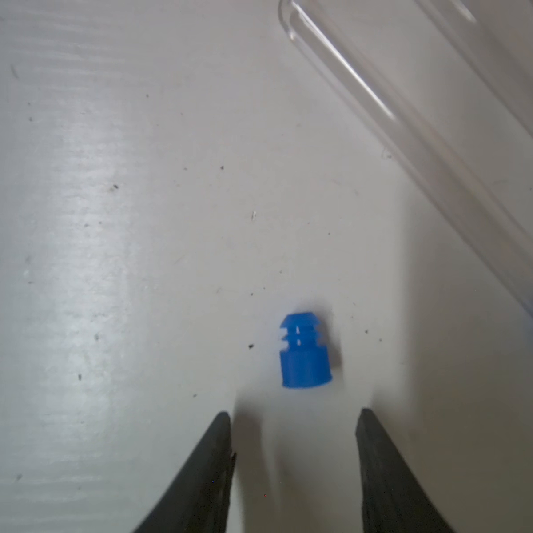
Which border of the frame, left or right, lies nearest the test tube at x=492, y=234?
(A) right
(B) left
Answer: (A)
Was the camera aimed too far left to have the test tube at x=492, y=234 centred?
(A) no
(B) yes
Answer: (B)
